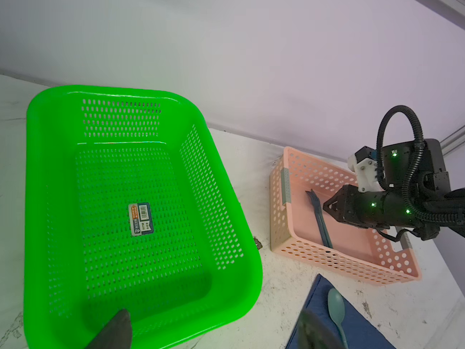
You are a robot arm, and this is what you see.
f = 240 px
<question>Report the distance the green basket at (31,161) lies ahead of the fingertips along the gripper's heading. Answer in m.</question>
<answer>0.218 m</answer>
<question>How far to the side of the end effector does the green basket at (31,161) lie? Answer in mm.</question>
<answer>Left: 222 mm</answer>
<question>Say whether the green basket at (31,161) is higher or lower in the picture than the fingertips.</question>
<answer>Higher</answer>
